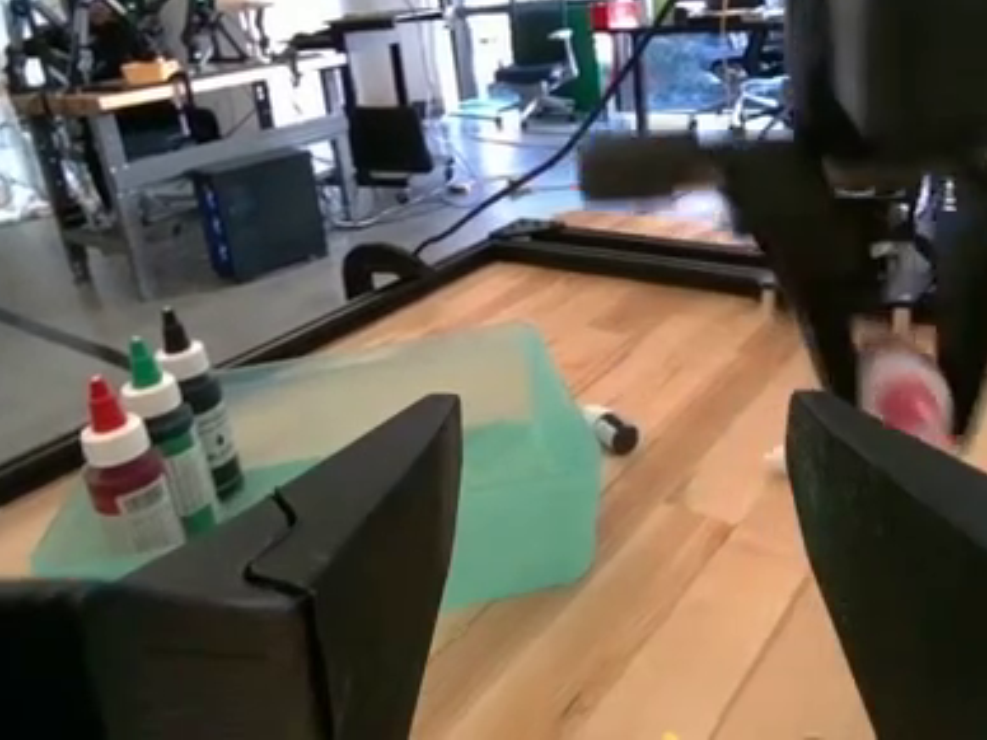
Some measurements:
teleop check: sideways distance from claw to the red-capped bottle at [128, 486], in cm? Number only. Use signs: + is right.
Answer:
-21.1
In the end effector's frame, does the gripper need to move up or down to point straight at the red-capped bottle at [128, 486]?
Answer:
down
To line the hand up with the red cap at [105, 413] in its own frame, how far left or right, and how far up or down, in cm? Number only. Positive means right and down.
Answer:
-22.0, 12.9
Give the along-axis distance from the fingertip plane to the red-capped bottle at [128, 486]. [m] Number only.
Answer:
0.233
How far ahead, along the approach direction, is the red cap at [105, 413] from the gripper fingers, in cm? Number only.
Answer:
24.2
